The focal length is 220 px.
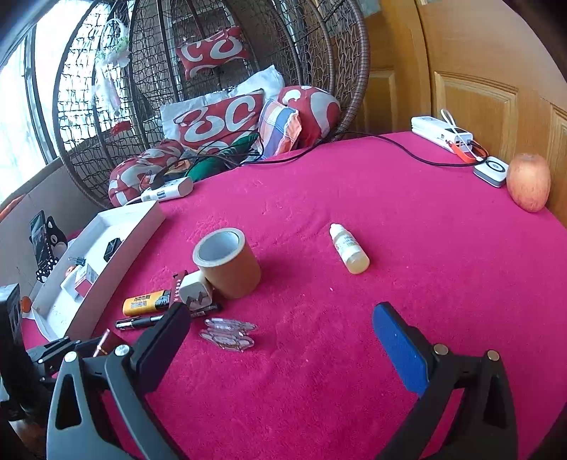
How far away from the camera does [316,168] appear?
35.8cm

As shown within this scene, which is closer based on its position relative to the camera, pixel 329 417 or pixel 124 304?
pixel 329 417

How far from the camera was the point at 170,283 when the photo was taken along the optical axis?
0.768ft

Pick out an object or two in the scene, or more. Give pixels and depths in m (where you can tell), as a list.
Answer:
- clear charm [227, 334]
- apple [528, 182]
- dropper bottle [349, 249]: 0.182 m

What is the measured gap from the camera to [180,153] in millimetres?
704

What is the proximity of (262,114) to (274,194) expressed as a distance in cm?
46.3

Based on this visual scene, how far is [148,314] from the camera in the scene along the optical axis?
0.20m

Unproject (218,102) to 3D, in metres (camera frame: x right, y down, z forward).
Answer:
(-0.262, -0.569, 0.753)

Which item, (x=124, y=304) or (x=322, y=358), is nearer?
(x=322, y=358)

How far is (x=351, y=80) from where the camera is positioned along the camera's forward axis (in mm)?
437

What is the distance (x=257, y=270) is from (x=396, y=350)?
0.15m

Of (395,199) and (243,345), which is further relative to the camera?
(395,199)

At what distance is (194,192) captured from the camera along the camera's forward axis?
16.31 inches

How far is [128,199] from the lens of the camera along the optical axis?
1.539ft

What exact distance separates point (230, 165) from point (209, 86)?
2.047 ft

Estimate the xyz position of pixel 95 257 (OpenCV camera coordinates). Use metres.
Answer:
(-0.382, 0.040, 0.326)

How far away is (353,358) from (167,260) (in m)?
0.25

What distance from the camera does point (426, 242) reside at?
0.19m
